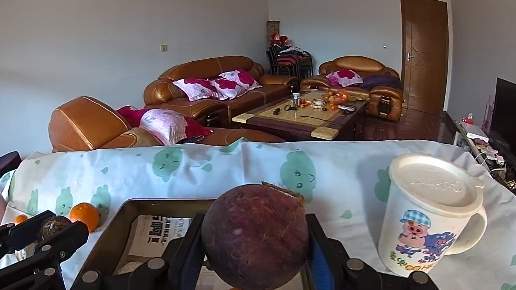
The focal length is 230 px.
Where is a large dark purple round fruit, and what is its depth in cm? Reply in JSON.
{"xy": [255, 235], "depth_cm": 8.5}
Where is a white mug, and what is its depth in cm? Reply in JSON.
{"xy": [435, 215], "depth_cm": 12.8}
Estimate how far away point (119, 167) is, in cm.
30.6
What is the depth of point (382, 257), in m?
0.20
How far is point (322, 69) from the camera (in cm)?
364.7
